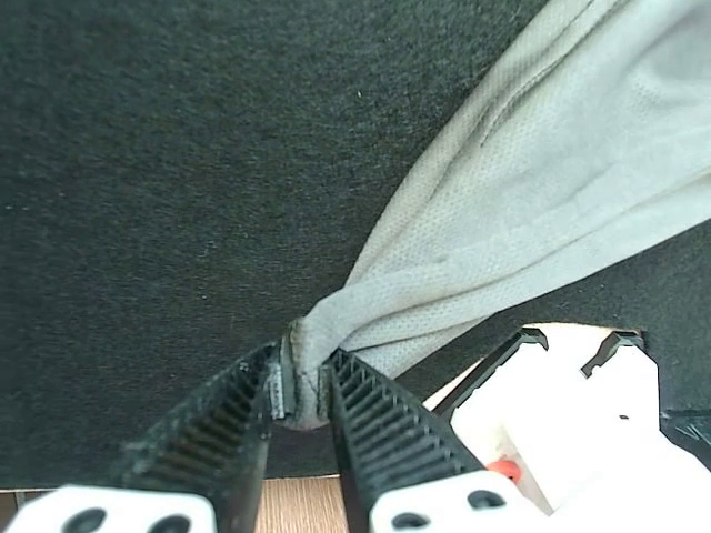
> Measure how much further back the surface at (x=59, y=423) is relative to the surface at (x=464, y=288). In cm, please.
3 centimeters, approximately.
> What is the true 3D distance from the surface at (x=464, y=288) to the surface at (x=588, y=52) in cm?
8 centimeters
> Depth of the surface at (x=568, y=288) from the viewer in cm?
The depth is 20 centimeters.
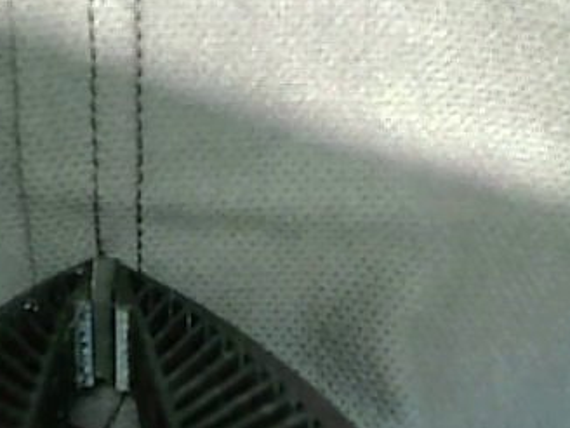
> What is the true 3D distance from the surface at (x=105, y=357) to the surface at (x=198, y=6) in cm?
6 centimeters
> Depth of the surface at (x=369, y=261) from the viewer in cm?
The depth is 14 centimeters.
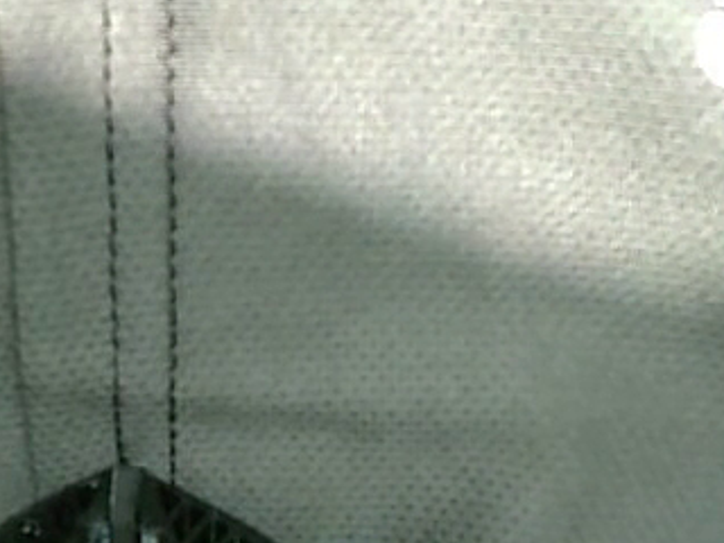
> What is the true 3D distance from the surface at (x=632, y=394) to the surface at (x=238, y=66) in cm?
6 centimeters
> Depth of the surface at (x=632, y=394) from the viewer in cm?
The depth is 14 centimeters.
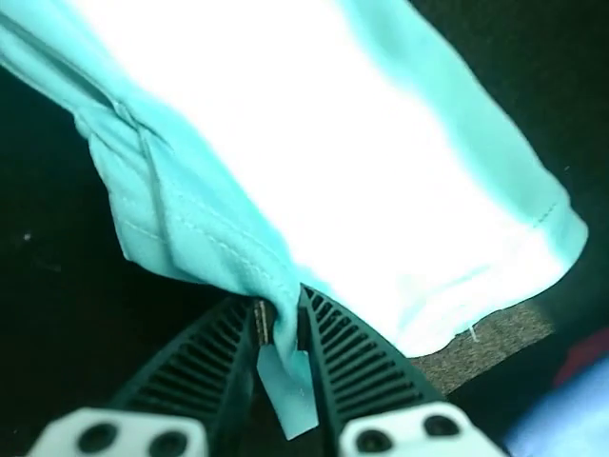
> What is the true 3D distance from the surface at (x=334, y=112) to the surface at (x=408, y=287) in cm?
7 centimeters
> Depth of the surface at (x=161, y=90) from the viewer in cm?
The depth is 14 centimeters.
